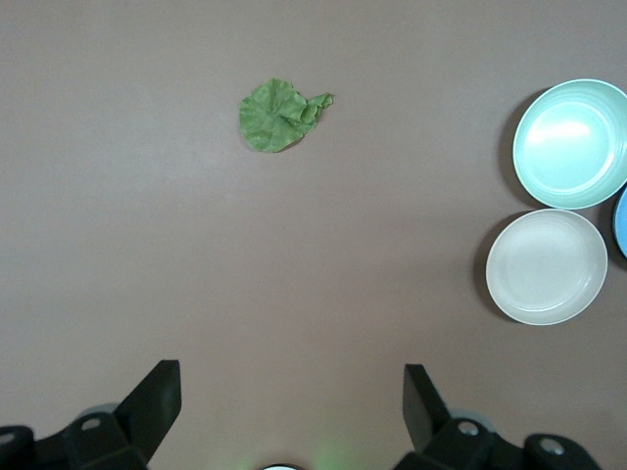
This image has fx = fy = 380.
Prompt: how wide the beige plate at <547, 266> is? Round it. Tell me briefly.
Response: Around 20 centimetres across.

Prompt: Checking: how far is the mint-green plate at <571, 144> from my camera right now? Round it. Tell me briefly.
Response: That's 60 centimetres.

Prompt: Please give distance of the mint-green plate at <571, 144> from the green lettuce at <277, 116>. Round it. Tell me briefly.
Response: Around 47 centimetres, point to point.

